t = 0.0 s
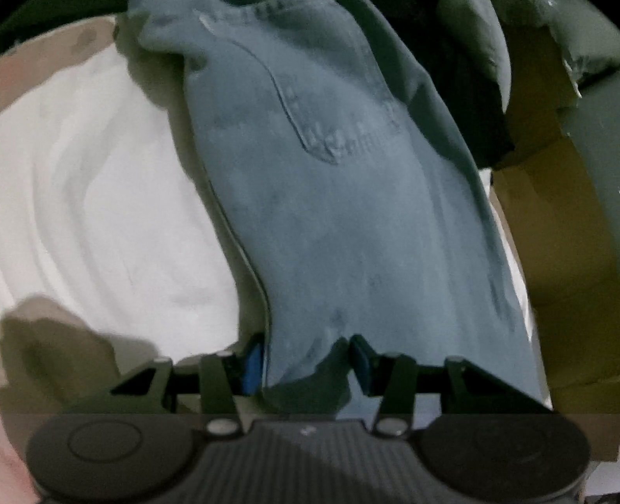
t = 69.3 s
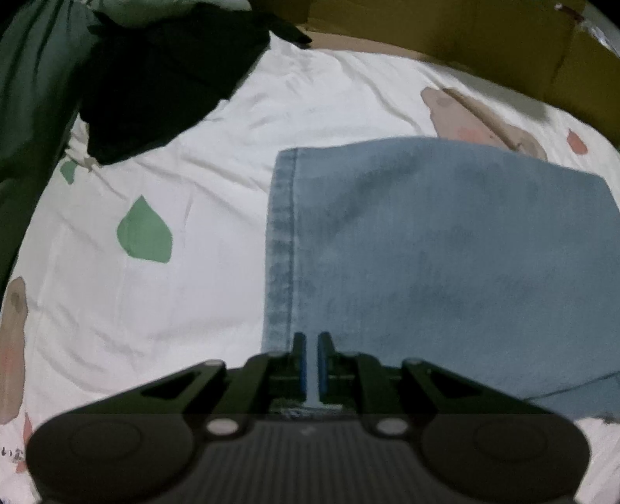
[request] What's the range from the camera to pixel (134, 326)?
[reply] Estimated at 20.1 cm.
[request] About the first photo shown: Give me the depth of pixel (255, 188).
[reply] Looks like 14.3 cm.
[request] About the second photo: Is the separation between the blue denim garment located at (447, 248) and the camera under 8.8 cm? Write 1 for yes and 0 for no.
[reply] 0
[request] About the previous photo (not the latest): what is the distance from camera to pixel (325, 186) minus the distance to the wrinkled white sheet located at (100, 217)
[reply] Roughly 5.3 cm farther from the camera.
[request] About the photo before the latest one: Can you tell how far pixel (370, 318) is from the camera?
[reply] Somewhere near 17.1 cm.
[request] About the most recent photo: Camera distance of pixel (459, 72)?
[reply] About 36.9 cm from the camera.
